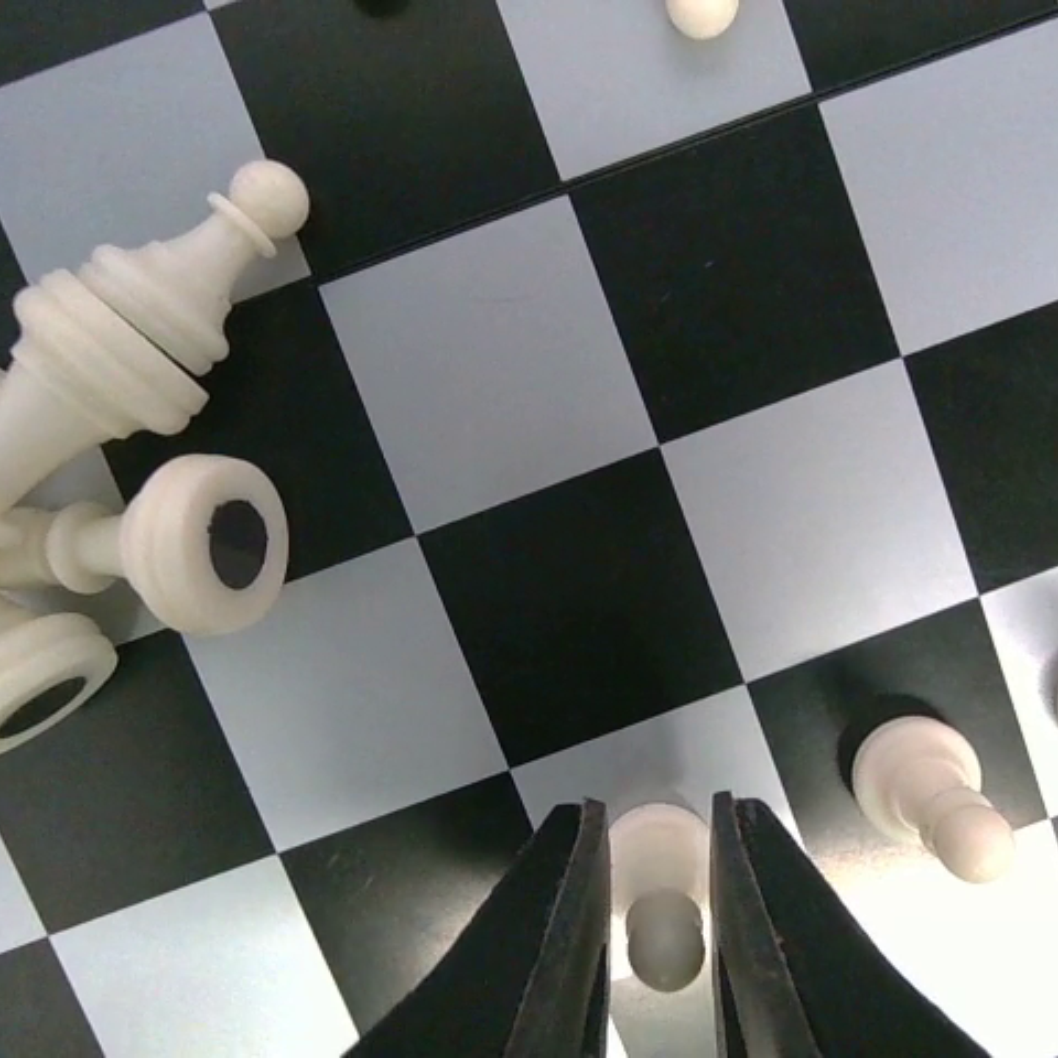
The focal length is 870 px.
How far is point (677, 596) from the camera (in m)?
0.108
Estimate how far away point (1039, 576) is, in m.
0.109
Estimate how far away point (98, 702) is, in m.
0.107
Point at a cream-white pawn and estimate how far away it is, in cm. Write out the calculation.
Location: (915, 770)
Opposite edges: (900, 840), (980, 761)
Span in the image = √((980 - 900)² + (840 - 761)²) = 112 px
Actual span ≈ 1.4 cm
Depth = focal length × actual span / span in the image = 870 × 1.4 / 112 = 10.9 cm
